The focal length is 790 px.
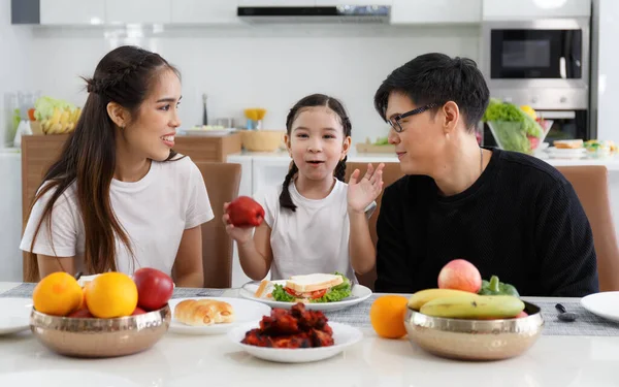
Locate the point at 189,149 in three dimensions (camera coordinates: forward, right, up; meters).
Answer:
(4.31, -0.66, 0.24)

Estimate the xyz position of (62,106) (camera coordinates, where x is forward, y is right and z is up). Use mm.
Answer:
(4469, -1407, 493)

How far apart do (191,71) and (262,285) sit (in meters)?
3.99

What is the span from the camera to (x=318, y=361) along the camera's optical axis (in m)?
1.16

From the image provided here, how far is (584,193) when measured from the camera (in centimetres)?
210

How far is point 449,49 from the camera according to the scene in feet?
17.1

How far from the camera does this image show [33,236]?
6.56 feet

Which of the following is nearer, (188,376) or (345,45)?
(188,376)

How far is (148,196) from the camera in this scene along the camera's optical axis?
217 centimetres

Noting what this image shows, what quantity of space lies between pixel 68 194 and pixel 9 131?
3.41 metres

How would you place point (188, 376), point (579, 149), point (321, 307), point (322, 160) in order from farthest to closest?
point (579, 149), point (322, 160), point (321, 307), point (188, 376)

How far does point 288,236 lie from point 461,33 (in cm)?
328

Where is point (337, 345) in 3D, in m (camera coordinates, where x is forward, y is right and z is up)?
(1.15, 0.04, -0.22)

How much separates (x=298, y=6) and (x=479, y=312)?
402cm

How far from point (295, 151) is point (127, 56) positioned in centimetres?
54

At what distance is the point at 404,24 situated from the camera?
5.00 meters

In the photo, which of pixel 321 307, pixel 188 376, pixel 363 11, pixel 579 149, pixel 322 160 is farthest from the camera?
pixel 363 11

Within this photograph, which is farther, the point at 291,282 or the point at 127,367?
the point at 291,282

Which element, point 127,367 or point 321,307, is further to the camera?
point 321,307

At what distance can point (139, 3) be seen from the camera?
16.6ft

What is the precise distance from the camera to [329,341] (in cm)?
117

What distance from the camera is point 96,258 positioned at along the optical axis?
2.03 metres

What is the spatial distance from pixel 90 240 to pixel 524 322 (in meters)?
1.25
